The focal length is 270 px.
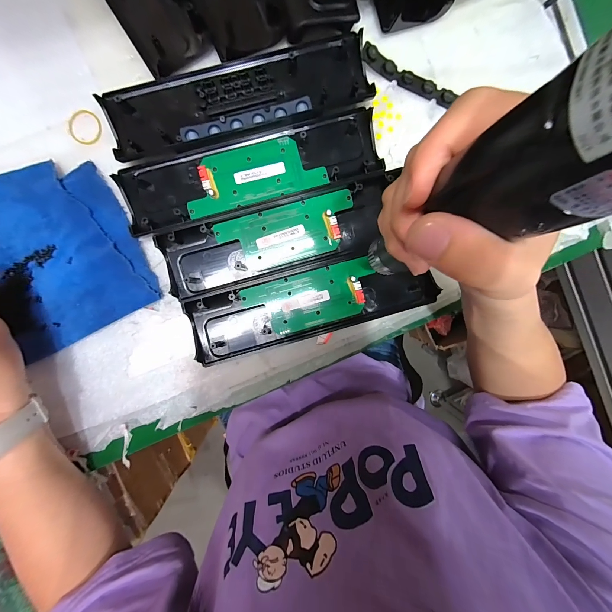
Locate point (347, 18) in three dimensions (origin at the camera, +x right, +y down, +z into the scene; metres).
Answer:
(0.038, -0.265, 0.252)

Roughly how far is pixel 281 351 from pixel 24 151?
31.2 cm

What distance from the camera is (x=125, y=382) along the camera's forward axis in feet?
0.907

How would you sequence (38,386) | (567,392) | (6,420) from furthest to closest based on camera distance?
(38,386), (567,392), (6,420)

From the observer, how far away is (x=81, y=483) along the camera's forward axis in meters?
0.259

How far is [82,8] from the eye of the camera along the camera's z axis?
0.813 feet

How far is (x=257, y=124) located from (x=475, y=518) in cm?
36.9

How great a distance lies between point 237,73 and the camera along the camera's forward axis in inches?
10.14

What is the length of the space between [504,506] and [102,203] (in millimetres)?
419

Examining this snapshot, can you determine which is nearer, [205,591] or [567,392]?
[205,591]

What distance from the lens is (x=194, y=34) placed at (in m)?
0.255

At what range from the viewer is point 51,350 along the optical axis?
0.269 m

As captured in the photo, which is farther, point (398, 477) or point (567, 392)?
point (567, 392)

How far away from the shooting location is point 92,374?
278mm

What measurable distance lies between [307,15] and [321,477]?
0.417 meters

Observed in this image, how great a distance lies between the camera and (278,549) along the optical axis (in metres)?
0.206

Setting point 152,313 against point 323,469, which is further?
point 152,313

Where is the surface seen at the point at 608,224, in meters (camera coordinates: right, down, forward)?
(0.339, -0.092, 0.307)

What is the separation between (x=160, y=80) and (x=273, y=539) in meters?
0.412

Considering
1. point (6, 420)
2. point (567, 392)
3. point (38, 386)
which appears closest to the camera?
point (6, 420)

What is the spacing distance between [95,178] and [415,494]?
38.7cm

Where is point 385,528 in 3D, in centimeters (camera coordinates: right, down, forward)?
(5.5, 15.5, 19.1)

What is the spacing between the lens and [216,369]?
28.6cm
